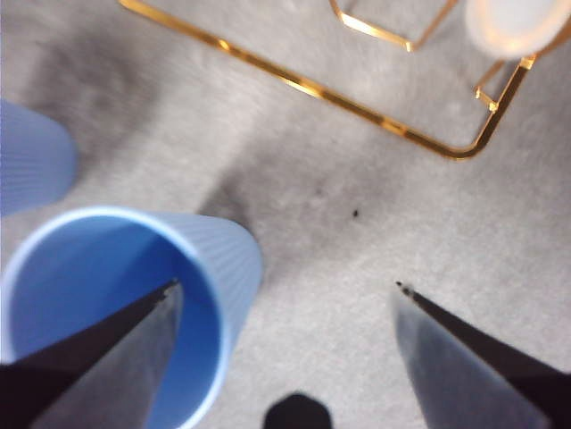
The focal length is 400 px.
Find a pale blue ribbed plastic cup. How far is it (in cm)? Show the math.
Pixel: (38, 152)
Endpoints: (38, 113), (38, 206)
Size in the image = 206 - 113 = 93 px
True size: about 5.1 cm
Distance from the camera = focal length * true size / size in the image = 400 * 5.1 / 93 = 21.9 cm
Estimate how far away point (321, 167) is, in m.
0.227
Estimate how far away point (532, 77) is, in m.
0.208
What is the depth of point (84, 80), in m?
0.243
